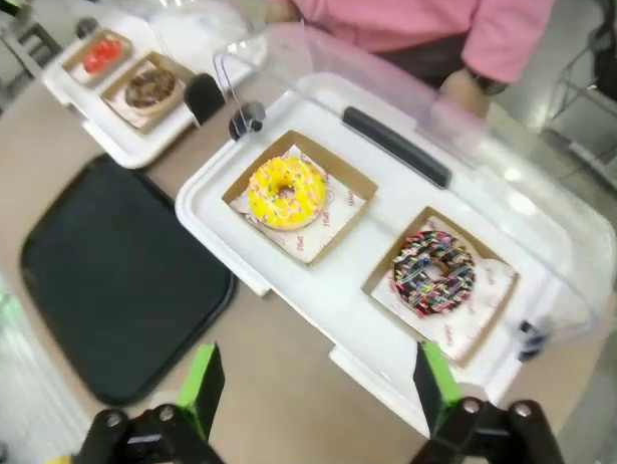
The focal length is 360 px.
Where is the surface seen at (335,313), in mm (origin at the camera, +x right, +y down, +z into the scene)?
(30, 89, 386)

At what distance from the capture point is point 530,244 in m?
0.223

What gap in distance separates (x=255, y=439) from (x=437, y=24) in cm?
58.4

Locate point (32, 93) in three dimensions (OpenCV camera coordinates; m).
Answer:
(-0.633, -0.322, 0.614)

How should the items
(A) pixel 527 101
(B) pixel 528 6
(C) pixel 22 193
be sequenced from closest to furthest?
(B) pixel 528 6 → (C) pixel 22 193 → (A) pixel 527 101

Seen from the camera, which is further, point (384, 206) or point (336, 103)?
point (384, 206)

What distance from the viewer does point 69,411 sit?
0.504m

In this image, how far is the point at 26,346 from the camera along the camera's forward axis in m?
0.555

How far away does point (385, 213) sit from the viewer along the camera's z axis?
0.428m

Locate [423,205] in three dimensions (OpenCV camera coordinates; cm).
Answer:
(14.1, -3.3, 42.6)

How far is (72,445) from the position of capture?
47.6 cm

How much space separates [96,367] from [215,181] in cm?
29.4

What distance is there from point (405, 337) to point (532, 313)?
15.5 cm

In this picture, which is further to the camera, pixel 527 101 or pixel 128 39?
pixel 527 101

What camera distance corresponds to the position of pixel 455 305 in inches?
13.92

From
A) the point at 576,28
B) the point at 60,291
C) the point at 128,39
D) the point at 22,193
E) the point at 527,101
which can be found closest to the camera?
the point at 60,291

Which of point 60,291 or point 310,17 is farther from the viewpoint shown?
point 310,17

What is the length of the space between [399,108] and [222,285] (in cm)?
27.9

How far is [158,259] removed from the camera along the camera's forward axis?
438 mm

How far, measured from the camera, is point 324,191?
417mm

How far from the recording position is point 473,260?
36.0 cm

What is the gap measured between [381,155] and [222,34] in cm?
25.2

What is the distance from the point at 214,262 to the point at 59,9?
2.940 m
